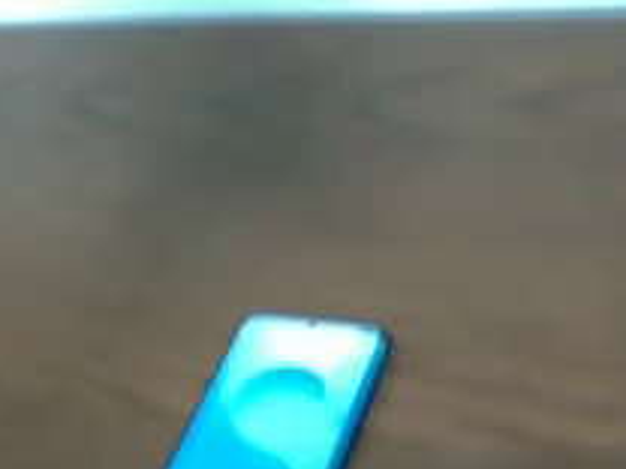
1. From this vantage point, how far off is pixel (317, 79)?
64.8 centimetres
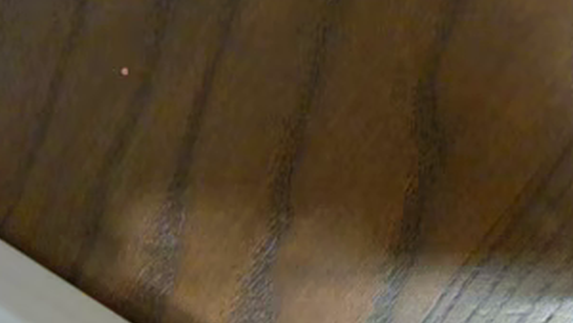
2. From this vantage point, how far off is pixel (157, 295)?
12.3 centimetres
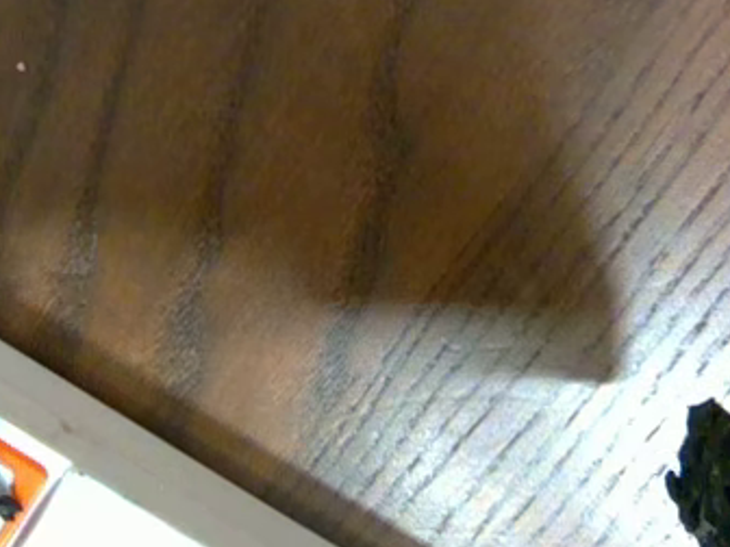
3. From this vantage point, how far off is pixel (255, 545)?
10.9 centimetres
